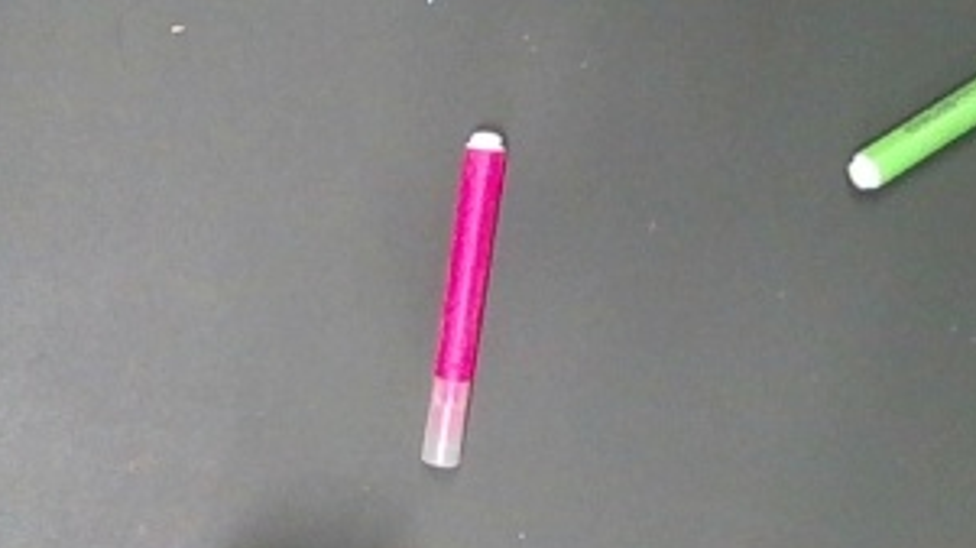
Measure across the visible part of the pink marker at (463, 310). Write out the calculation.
Real size: about 13.4 cm
Endpoints: (441, 464), (489, 130)
Size in pixels = sqrt((489 - 441)^2 + (464 - 130)^2) = 337 px
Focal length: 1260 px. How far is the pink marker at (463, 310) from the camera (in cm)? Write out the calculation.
Depth = focal length * real size / size in pixels = 1260 * 13.4 / 337 = 50.1 cm
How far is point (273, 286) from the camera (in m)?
0.507
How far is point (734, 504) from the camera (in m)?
0.531
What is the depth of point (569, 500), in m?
0.528
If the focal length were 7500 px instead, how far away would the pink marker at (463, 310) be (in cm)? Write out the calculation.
Depth = focal length * real size / size in pixels = 7500 * 13.4 / 337 = 298.2 cm
